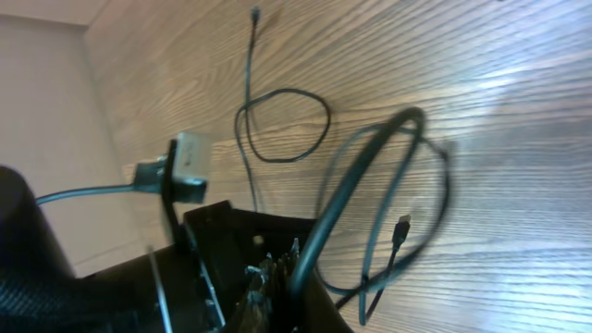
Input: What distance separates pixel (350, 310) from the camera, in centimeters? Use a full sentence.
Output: Looking through the camera, pixel (350, 310) is about 45 cm away.
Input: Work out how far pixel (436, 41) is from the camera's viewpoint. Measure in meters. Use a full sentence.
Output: The depth of pixel (436, 41) is 0.29 m.
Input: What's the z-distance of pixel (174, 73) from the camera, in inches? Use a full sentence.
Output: From the lens, pixel (174, 73) is about 23 in away.
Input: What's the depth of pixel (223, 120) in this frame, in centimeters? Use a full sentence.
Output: The distance between the lens and pixel (223, 120) is 53 cm.
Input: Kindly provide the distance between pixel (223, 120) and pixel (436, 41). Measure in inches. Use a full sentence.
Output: Taking depth into account, pixel (223, 120) and pixel (436, 41) are 14 in apart.
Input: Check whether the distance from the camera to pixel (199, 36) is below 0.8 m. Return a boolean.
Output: True
